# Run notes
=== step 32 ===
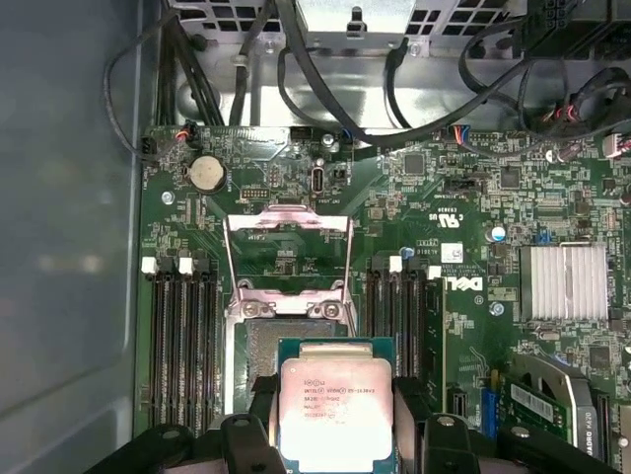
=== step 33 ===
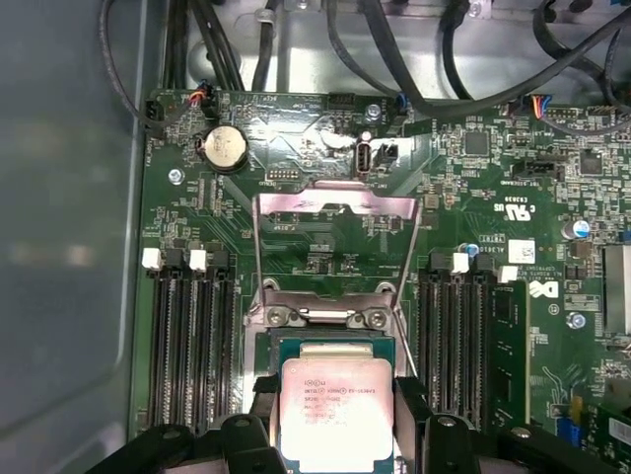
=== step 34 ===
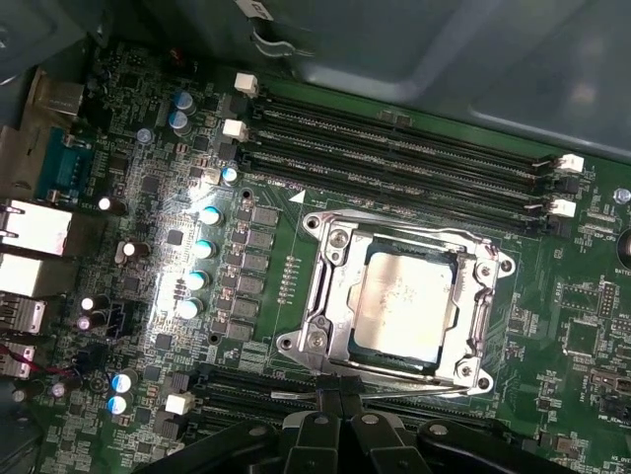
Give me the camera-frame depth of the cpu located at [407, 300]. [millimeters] I'd say 175 mm.
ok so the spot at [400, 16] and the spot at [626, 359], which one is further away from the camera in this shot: The spot at [626, 359], I'd say.
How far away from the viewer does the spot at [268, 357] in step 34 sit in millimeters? That's 178 mm.
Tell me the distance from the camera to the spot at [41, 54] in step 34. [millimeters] Close to 124 mm.
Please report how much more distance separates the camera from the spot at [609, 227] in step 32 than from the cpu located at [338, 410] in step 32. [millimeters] Around 90 mm, I think.
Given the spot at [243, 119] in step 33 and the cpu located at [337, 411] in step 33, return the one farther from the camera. The spot at [243, 119] in step 33 sits farther back.
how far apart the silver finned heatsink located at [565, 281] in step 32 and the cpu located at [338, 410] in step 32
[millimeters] Straight line: 162 mm.
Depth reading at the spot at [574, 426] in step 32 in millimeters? Its depth is about 158 mm.
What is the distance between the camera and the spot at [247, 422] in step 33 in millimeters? Its depth is about 108 mm.
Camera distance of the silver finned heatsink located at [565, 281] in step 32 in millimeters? Roughly 223 mm.
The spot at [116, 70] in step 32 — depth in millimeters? Estimated at 205 mm.
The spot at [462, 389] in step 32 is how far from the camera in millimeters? Roughly 228 mm.
